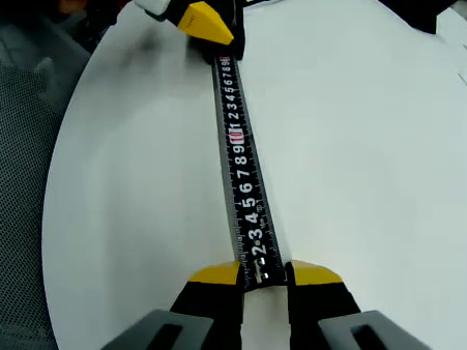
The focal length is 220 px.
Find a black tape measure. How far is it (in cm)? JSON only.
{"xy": [249, 214], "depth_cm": 12.7}
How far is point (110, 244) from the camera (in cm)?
12.8
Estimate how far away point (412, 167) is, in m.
0.16
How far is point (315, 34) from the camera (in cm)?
23.9
